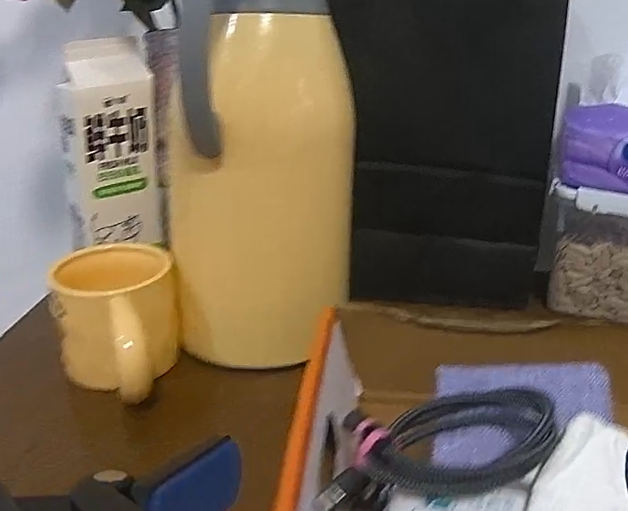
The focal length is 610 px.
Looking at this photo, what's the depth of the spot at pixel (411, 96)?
50.8 centimetres.
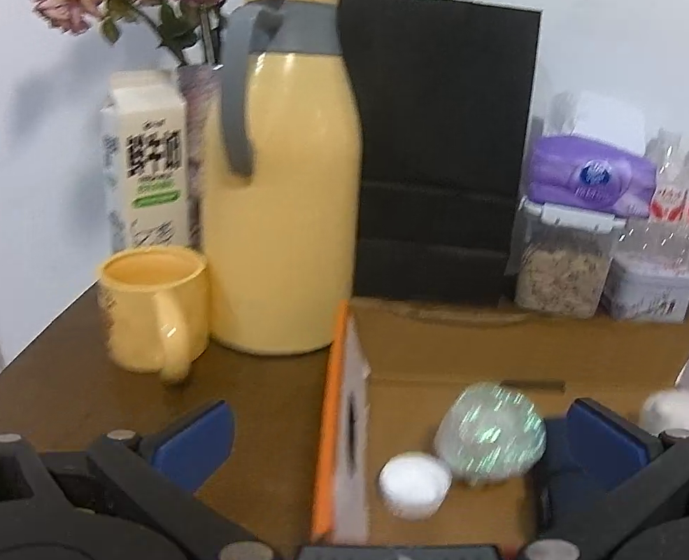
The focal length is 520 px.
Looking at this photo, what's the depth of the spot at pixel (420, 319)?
39.7 centimetres.
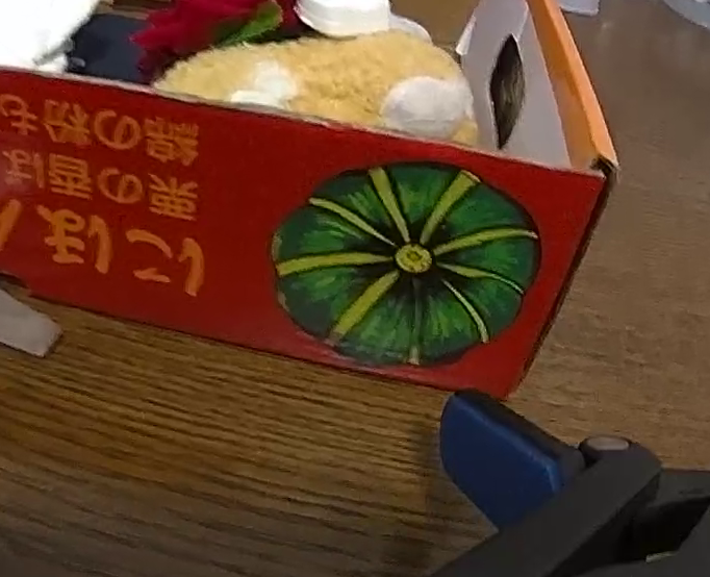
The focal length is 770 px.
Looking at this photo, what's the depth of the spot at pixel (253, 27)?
22.2 centimetres.
